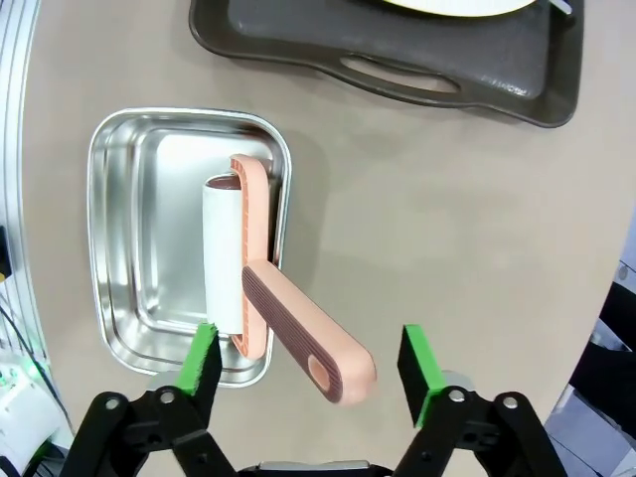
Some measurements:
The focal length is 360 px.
I'd like to know how much farther point 30,380 is than the steel pan at pixel 139,198 from where the camera is. I need it in cm. Answer in a sentence.
Point 30,380 sits deeper in the scene than the steel pan at pixel 139,198, by 20.7 cm.
Is the camera closer to the lint roller at pixel 222,253 than to point 496,369?
Yes
Hey, which is nearer the camera, point 340,364 or point 259,435? Answer in a sentence.
When point 340,364 and point 259,435 are compared by distance to the camera, the closer is point 340,364.
In this picture, how far from the camera is point 227,172 (cm)? Answer in a sentence.
From where the picture was taken, point 227,172 is about 24.9 cm away.
What's the straight distance from the lint roller at pixel 222,253 over to point 420,55 (cm)? Answer in a sentence.
Taking depth into account, the lint roller at pixel 222,253 and point 420,55 are 19.4 cm apart.
Could you estimate how far point 41,306 is from the camera (cm)? Answer in a sentence.
Point 41,306 appears at a camera distance of 27.6 cm.
